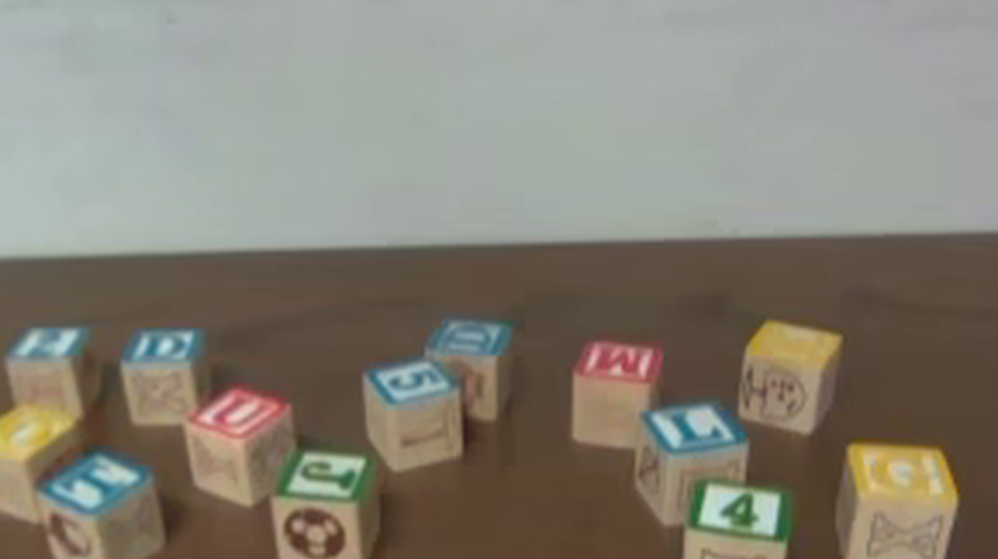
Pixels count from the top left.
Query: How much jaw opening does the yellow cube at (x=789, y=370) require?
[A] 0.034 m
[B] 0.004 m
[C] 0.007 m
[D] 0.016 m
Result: [A] 0.034 m
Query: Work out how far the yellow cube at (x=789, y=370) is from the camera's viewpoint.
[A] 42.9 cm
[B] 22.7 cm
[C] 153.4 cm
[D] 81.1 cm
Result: [A] 42.9 cm
